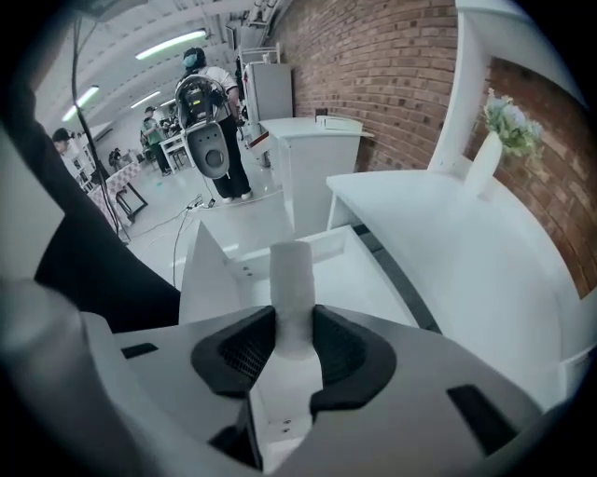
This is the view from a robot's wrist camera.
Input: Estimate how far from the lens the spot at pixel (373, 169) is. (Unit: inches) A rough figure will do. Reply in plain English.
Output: The spot at pixel (373, 169) sits 33 in from the camera.
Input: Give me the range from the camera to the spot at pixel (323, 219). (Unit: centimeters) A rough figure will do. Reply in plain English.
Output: Looking through the camera, the spot at pixel (323, 219) is about 116 cm away.
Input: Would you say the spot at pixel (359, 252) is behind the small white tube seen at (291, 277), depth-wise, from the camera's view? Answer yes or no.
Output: Yes.
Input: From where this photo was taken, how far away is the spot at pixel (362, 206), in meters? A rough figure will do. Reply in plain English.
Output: The spot at pixel (362, 206) is at a depth of 0.19 m.
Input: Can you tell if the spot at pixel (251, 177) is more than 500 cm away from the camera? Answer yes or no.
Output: No.
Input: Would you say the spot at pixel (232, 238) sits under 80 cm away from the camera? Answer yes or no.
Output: No.
